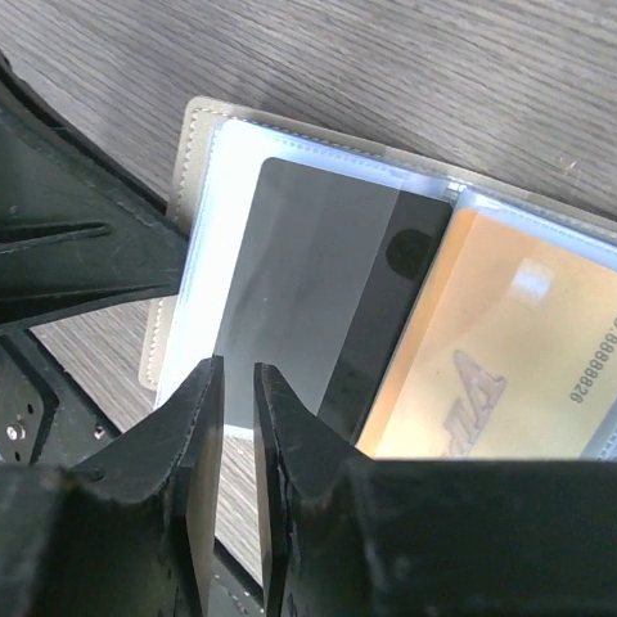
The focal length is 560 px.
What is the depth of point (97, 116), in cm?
24.3
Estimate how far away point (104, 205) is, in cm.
15.4
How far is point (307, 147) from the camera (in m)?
0.150
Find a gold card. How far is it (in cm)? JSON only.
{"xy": [535, 327], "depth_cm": 12.8}
